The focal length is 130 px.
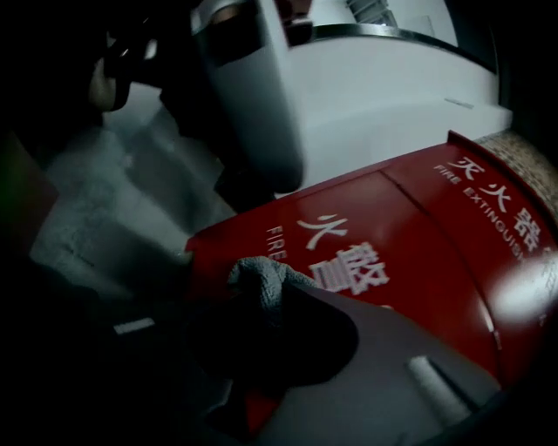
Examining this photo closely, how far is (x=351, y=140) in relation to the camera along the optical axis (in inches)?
15.04

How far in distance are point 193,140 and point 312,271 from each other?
19.82 inches

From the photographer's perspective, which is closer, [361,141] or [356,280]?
[356,280]

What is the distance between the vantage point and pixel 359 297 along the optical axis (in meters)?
0.08

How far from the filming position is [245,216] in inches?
7.93

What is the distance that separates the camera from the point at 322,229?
13.3 centimetres

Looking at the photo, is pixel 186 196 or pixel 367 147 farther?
pixel 367 147

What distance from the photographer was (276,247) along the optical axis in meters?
0.14

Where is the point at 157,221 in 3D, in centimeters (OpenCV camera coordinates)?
(-21.4, 0.6, 18.7)

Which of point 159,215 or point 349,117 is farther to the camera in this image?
point 349,117

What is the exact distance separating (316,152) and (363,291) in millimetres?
435

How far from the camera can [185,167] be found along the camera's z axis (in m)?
0.30

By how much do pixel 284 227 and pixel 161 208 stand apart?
23.5 cm

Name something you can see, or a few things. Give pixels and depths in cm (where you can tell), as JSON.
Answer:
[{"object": "red fire extinguisher box", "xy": [410, 253]}, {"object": "grey cloth", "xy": [259, 277], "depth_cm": 9.3}]

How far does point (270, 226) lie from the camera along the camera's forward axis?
16.5 cm

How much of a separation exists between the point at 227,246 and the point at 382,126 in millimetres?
625

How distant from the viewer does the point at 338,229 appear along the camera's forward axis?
12.5 centimetres

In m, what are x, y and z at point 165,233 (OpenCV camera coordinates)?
(-0.203, 0.027, 0.195)
